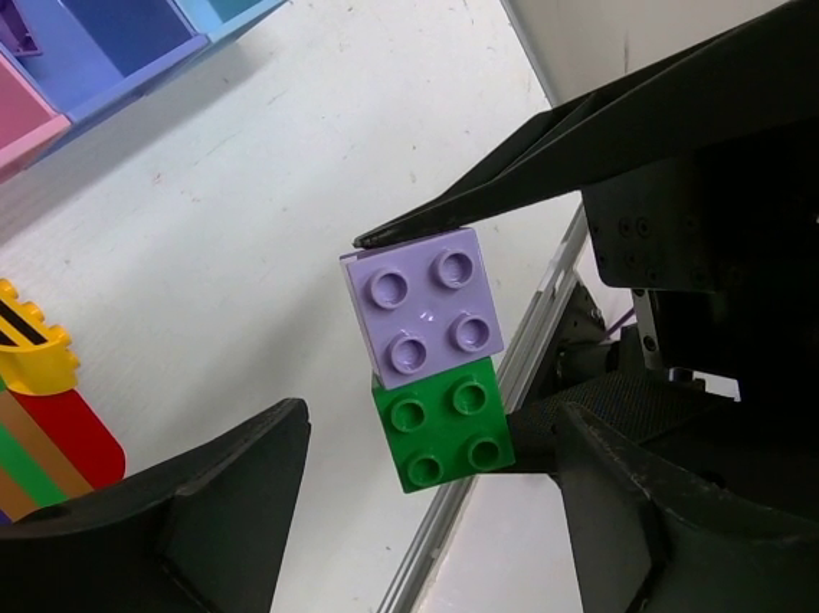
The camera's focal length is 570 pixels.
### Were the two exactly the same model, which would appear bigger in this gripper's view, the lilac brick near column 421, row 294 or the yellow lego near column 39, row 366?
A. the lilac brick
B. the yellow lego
A. the lilac brick

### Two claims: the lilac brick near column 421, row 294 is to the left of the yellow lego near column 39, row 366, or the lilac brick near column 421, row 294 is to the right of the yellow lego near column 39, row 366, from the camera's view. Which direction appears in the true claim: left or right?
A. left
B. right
B. right

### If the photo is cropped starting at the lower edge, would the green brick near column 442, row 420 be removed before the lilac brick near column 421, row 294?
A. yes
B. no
A. yes

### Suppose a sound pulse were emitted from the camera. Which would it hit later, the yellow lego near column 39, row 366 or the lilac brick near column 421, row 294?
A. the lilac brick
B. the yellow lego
B. the yellow lego

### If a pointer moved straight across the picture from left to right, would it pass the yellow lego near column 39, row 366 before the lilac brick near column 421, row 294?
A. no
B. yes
B. yes

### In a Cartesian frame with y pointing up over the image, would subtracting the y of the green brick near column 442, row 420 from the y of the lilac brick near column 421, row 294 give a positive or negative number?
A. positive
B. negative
A. positive

